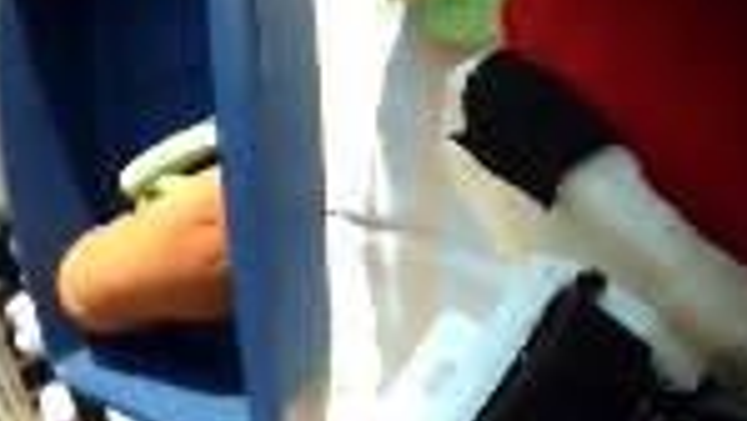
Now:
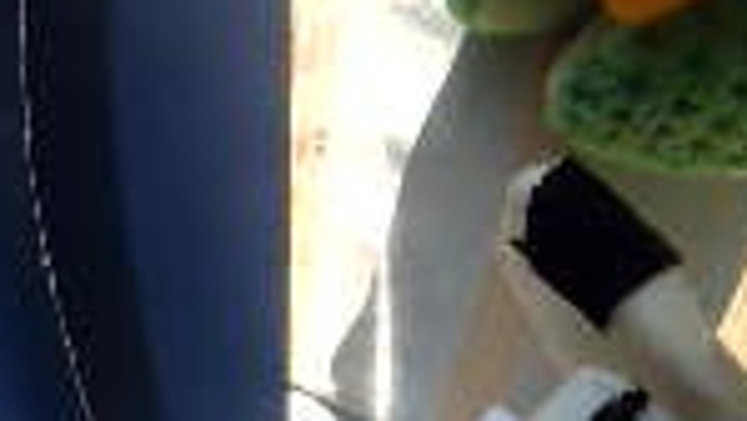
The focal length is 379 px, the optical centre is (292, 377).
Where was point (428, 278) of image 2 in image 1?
[397, 123]
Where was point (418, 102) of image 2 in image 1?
[385, 36]
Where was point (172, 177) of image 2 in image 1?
[275, 62]
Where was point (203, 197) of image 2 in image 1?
[285, 75]
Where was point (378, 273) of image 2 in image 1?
[372, 128]
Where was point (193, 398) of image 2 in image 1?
[280, 160]
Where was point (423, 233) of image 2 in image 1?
[391, 102]
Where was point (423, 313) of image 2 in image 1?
[398, 143]
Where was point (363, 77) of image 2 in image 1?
[353, 36]
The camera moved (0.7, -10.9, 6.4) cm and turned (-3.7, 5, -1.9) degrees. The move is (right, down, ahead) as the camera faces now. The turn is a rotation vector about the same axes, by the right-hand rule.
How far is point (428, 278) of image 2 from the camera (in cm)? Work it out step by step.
Match in image 1: (397, 123)
Lens distortion: too large to triangulate
Estimated depth ≈ 9.6 cm
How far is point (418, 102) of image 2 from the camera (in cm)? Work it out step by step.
Match in image 1: (385, 36)
Lens distortion: too large to triangulate
Estimated depth ≈ 7.6 cm
